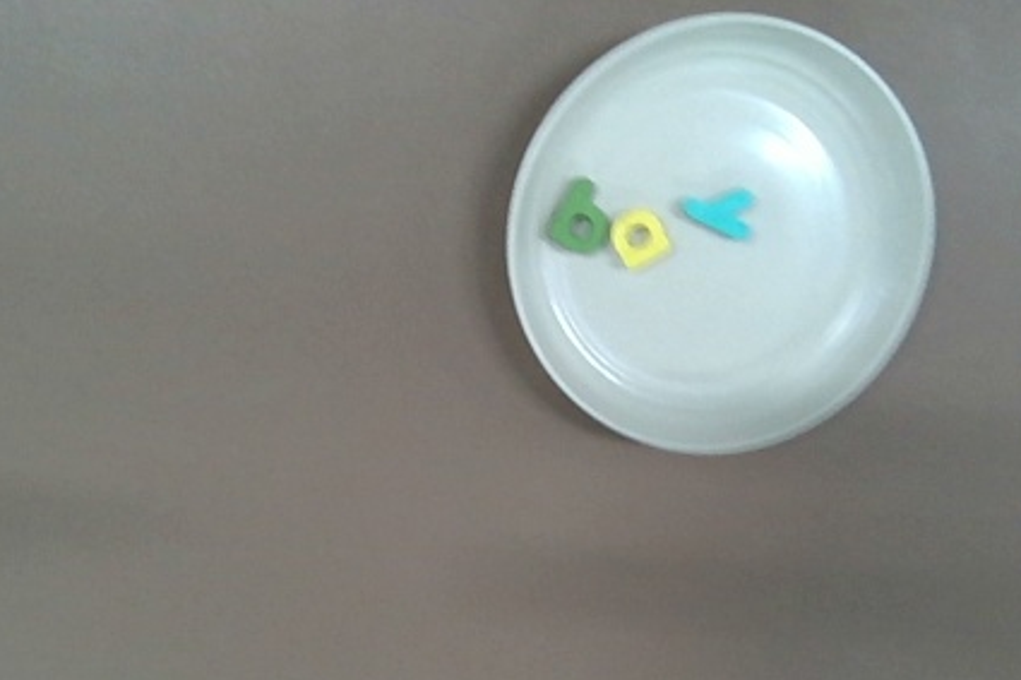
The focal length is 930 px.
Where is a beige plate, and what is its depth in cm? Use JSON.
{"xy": [755, 340], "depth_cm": 46.3}
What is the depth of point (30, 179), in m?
0.429
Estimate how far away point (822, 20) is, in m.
0.423
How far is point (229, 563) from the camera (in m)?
0.494
